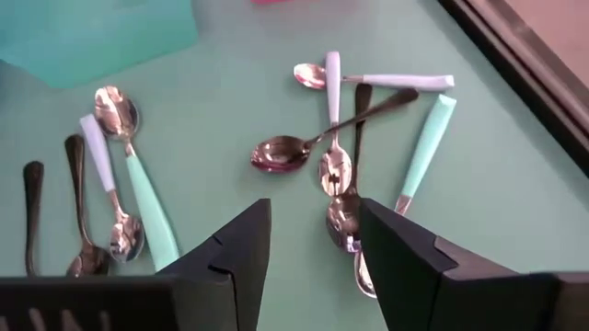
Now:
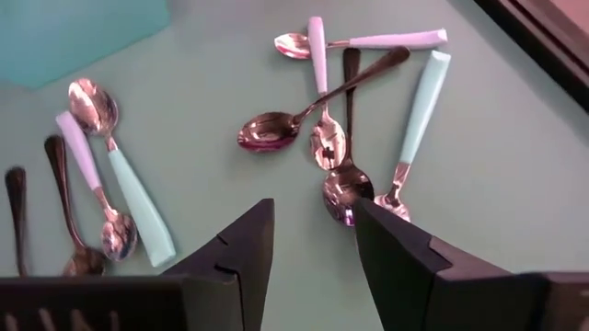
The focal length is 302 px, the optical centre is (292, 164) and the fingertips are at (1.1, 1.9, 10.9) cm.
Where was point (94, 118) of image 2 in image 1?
[116, 123]
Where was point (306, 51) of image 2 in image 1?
[321, 82]
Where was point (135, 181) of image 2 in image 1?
[149, 188]
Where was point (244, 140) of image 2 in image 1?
[257, 159]
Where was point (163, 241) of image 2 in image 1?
[169, 249]
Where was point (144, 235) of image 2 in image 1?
[151, 241]
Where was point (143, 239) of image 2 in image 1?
[150, 244]
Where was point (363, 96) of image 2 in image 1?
[371, 129]
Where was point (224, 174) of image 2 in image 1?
[233, 190]
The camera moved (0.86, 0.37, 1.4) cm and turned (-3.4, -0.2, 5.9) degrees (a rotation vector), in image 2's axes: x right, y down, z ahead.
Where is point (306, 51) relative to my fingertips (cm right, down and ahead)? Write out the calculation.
Same point in image 1: (321, 82)
Lens distortion: small
Without the rotation = (321, 82) rotated by (3.4, 0.2, -5.9) degrees = (313, 60)
Parallax in y = 60 - 51 = 9 px, too small to triangulate
Estimated depth: about 28.2 cm
Right of the camera = (x - centre x) * depth / focal length = (306 - 292) * 28.2 / 302 = 1.3 cm
Down from the camera = (y - centre y) * depth / focal length = (51 - 164) * 28.2 / 302 = -10.6 cm
From the fingertips = (right, down, depth) - fingertips = (1.3, -10.6, 28.2) - (1.1, 1.9, 10.9) = (0.2, -12.5, 17.3) cm
Between the fingers? no
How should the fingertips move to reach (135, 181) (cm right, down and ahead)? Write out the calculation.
Same point in image 1: (149, 188)
Lens distortion: small
Without the rotation = (149, 188) rotated by (3.4, 0.2, -5.9) degrees = (153, 184)
Parallax in x = 153 - 135 = 18 px
Pixels from centre = 153 - 292 = -139 px
Depth = (focal length * move right - pixels from centre * move ahead) / parallax = (302 * 0.86 - (-139) * 1.4) / 18 = (259.72 - (-194.6)) / 18 = 454.32 / 18 = 25.2 cm
Right of the camera = (x - centre x) * depth / focal length = (135 - 292) * 25.2 / 302 = -13.1 cm
Down from the camera = (y - centre y) * depth / focal length = (181 - 164) * 25.2 / 302 = 1.4 cm
From the fingertips = (right, down, depth) - fingertips = (-13.1, 1.4, 25.2) - (1.1, 1.9, 10.9) = (-14.2, -0.5, 14.3) cm
Between the fingers? no
